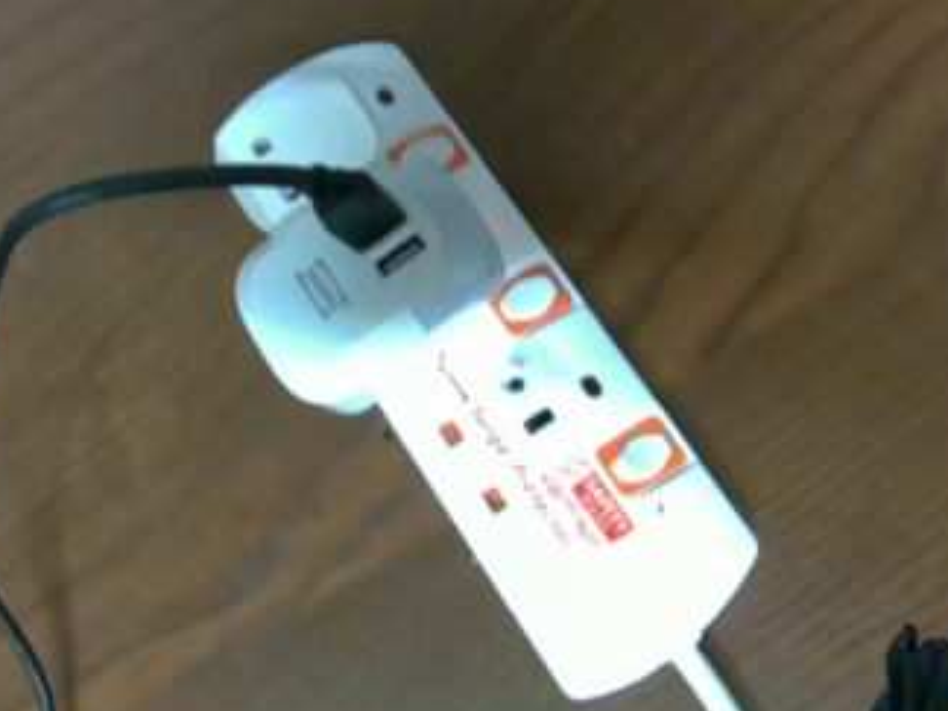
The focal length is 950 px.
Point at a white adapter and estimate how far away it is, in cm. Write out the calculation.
Pixel: (431, 326)
Edges: (487, 572), (678, 432)
Span in the image = √((678 - 487)² + (572 - 432)²) = 237 px
Real span ≈ 6.5 cm
Depth = focal length · real span / span in the image = 950 · 6.5 / 237 = 26.1 cm
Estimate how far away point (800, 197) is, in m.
0.279
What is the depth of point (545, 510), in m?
0.259
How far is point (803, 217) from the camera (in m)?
0.278
